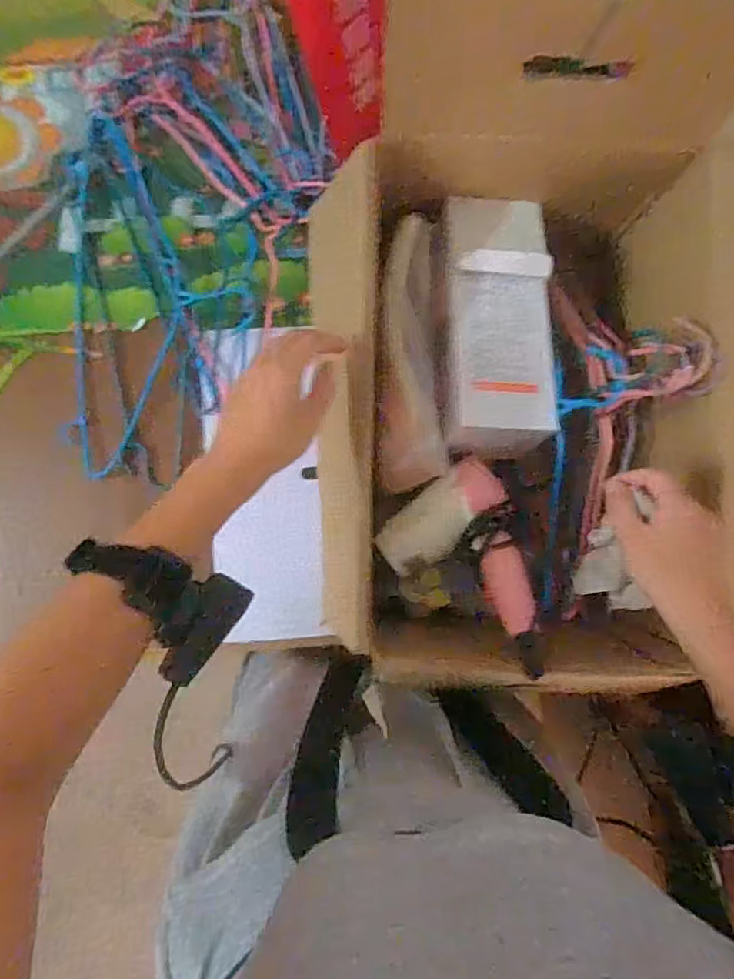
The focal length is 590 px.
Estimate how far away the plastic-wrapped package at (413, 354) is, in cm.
56.6
